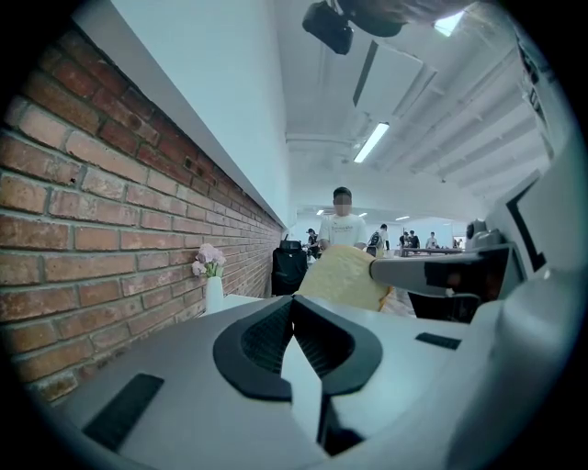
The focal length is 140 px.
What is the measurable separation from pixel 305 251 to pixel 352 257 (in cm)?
184.5

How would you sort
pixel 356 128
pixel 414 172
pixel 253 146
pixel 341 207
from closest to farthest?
pixel 253 146 → pixel 341 207 → pixel 356 128 → pixel 414 172

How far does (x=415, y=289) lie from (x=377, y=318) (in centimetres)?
5.4

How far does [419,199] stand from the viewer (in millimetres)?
3293

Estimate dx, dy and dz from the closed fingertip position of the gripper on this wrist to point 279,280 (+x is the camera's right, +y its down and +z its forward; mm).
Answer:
(-186, 521, 1512)

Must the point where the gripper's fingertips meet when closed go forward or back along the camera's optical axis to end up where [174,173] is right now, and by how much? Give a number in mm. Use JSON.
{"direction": "forward", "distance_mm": 231}

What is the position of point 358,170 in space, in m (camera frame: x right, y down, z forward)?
(1.709, -1.684, 3.291)

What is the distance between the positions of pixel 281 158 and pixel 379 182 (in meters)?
3.004

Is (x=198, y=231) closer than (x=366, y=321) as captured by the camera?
No

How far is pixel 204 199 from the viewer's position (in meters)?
0.522

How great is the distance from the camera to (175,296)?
1.190ft

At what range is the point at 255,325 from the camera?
0.067 meters

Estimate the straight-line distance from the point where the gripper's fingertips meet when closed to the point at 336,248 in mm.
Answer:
92

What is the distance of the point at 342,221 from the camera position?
123.6cm

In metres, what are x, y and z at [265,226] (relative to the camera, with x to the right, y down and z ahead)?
(-0.345, -0.087, 1.647)

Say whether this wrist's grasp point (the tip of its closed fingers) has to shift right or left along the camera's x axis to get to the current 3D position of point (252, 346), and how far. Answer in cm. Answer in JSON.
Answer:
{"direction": "left", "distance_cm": 3.1}

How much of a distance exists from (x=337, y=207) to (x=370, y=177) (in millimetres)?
2907

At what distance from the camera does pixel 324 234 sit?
126.3 centimetres

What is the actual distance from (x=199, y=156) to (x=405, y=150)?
12.871 feet

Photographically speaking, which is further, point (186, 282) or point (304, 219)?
point (304, 219)

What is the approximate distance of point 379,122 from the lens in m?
1.477

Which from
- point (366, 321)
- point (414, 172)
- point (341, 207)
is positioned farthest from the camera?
point (414, 172)

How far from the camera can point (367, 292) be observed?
0.147 m

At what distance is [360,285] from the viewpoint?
0.152 m

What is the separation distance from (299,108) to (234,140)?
2.060 m

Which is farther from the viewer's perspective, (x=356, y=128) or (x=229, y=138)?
(x=356, y=128)

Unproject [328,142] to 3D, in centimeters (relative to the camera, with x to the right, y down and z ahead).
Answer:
(55.8, -149.3, 199.6)
